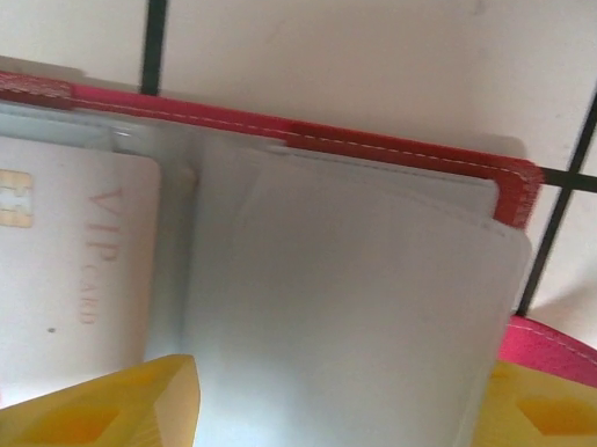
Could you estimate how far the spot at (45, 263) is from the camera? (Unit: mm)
93

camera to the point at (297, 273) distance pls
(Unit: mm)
95

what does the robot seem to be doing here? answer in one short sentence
it seems to be reaching for a card or plastic sleeve in an open card holder.

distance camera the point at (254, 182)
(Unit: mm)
92

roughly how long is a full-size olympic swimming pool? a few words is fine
50 metres long

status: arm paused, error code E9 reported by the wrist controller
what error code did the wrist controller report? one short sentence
the wrist controller reported error code E9.

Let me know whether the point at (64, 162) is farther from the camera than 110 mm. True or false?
false

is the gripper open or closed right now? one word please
open

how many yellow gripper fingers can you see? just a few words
two yellow fingers

